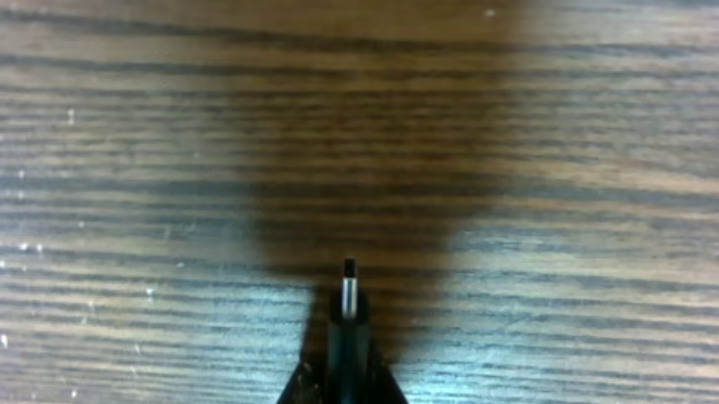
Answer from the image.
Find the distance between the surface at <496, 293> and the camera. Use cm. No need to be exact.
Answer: 9 cm
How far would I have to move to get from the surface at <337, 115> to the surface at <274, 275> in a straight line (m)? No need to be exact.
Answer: 0.03 m
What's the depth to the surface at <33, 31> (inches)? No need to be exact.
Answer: 3 in
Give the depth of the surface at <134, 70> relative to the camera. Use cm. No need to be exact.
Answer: 7 cm
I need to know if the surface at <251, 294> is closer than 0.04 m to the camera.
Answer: no
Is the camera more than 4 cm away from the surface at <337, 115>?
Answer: yes
